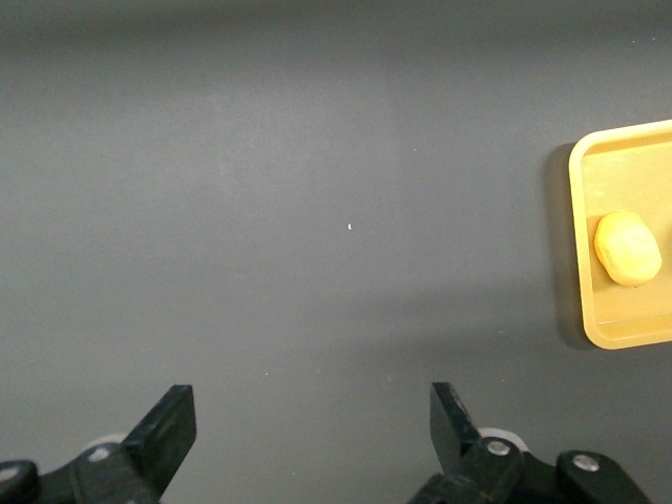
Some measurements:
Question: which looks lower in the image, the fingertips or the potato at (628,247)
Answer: the fingertips

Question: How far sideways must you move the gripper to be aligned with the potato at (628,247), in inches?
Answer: right 12.8 in

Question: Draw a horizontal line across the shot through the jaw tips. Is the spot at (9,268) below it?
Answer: no

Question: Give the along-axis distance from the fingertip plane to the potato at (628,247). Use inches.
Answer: 11.1 in

